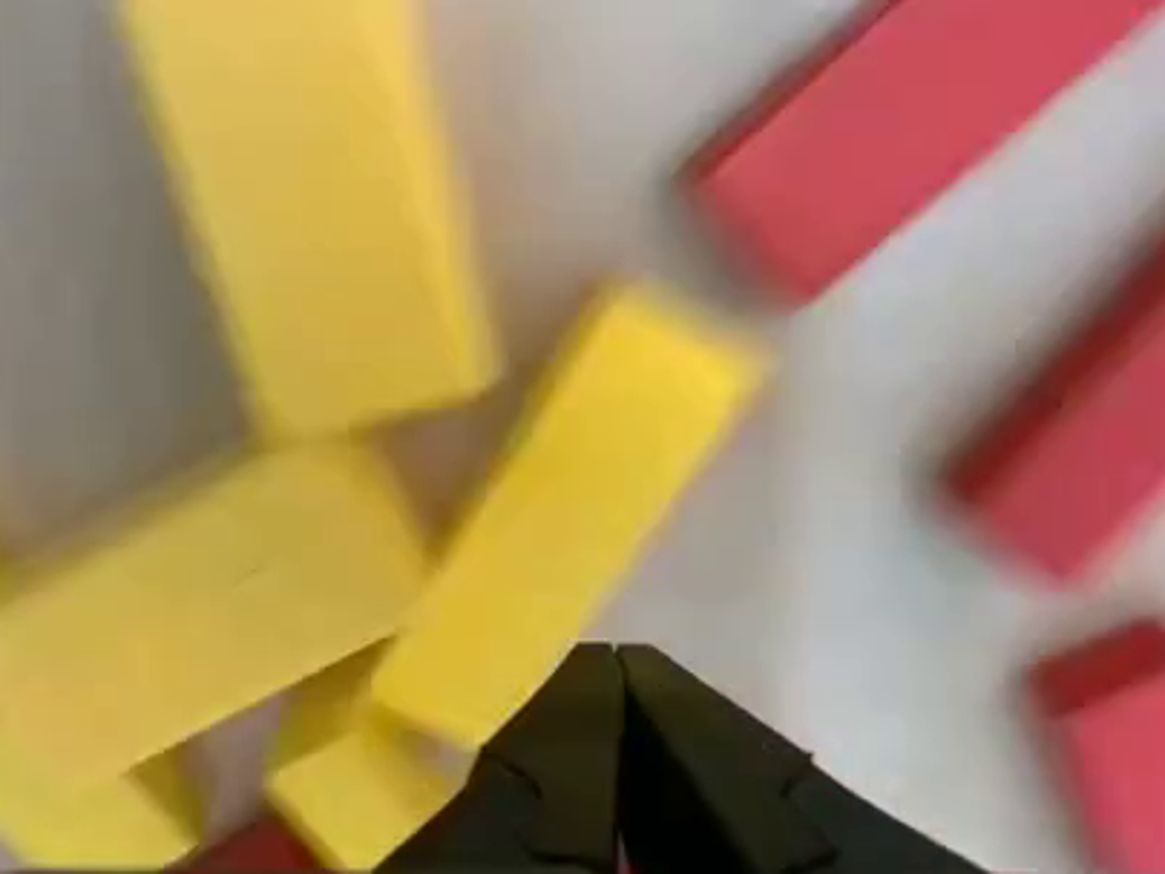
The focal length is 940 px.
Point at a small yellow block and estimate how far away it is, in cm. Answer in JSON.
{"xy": [651, 383], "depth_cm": 12.9}
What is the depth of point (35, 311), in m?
0.13
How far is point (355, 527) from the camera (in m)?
0.12
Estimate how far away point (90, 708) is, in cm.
12.7
